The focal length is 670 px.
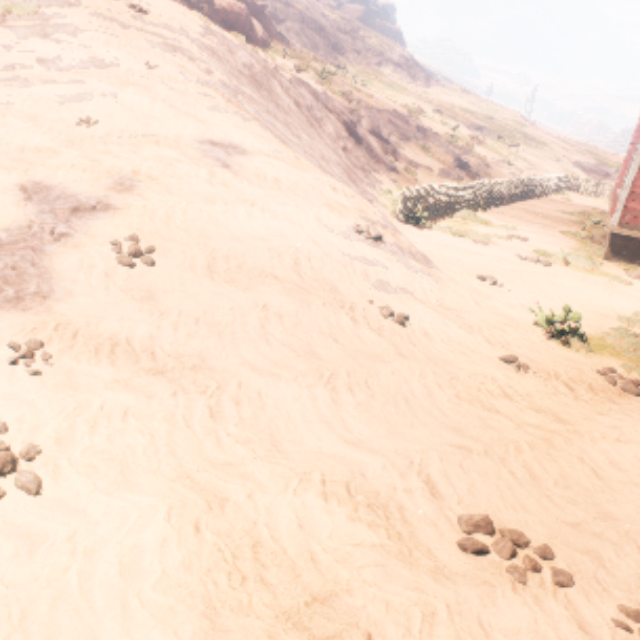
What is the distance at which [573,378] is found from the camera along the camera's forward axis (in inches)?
396

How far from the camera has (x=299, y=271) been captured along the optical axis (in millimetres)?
9416

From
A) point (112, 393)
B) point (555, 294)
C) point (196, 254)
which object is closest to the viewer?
point (112, 393)

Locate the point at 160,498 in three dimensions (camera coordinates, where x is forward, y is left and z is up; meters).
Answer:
(4.85, 1.19, -1.30)

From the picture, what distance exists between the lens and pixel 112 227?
29.2 ft

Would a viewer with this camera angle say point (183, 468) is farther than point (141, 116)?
No

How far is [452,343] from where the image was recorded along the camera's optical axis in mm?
9829

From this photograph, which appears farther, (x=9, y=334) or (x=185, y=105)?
(x=185, y=105)

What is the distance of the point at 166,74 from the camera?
570 inches

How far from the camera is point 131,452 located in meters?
5.23

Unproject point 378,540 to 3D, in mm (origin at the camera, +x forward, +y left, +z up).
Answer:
(5132, -393, -1617)

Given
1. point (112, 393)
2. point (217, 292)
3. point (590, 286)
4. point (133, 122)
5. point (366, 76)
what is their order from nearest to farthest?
point (112, 393), point (217, 292), point (133, 122), point (590, 286), point (366, 76)

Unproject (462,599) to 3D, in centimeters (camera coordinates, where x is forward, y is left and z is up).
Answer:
(483, -93, -189)

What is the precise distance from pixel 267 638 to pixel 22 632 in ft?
4.57

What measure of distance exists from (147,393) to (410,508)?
97.6 inches

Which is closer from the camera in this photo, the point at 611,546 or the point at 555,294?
the point at 611,546

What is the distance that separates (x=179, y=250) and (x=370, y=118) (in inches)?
943

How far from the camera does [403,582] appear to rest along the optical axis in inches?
190

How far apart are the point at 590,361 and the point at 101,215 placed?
7.70 metres

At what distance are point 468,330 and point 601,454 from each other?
332 centimetres

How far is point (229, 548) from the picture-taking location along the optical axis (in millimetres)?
4583

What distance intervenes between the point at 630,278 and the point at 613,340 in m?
7.36

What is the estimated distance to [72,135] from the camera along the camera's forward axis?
36.2 ft
